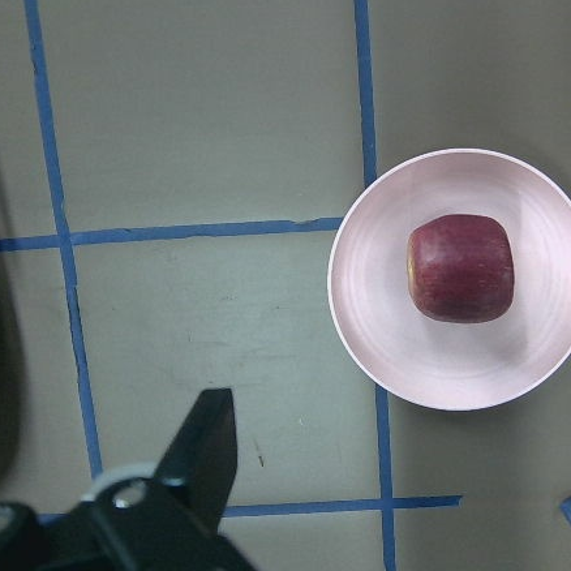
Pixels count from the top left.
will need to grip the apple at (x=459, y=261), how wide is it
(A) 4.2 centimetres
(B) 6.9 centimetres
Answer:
(B)
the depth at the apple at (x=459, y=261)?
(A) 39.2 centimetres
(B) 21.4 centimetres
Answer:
(A)
